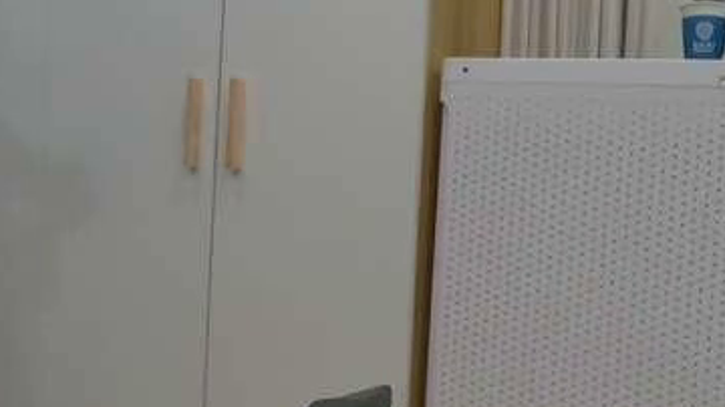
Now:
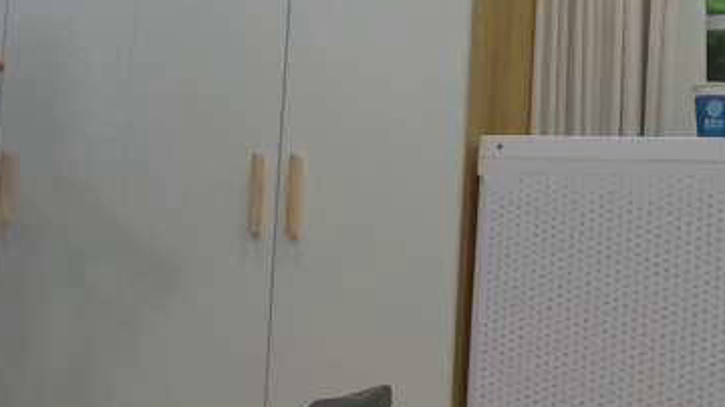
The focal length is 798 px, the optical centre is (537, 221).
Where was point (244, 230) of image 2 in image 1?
[181, 164]
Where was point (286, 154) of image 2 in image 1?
[226, 77]
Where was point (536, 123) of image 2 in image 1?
[507, 46]
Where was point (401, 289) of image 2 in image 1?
[356, 228]
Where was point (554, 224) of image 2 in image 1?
[526, 156]
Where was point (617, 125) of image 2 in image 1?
[595, 49]
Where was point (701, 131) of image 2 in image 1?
[690, 55]
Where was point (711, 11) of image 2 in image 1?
out of view
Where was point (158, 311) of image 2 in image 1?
[87, 253]
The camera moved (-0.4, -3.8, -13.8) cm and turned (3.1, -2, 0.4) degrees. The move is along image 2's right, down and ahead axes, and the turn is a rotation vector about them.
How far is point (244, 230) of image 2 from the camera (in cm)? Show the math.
Match in image 1: (181, 164)
Lens distortion: small
With the camera's turn undone = (181, 164) rotated by (-3.1, 2, -0.4) degrees = (214, 210)
Disparity in x = 214 − 244 = -30 px
Pixels from centre = 214 − 537 = -323 px
Depth = (focal length × move right − pixels from centre × move ahead) ÷ disparity = (798 × (-0.4) − (-323) × (-13.8)) ÷ (-30) = (-319.2 − 4457.4) ÷ (-30) = -4776.6 ÷ (-30) = 159.2 cm
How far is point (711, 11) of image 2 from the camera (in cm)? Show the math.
Match in image 1: out of view, so can't triangulate
Depth by eye ≈ 180.3 cm
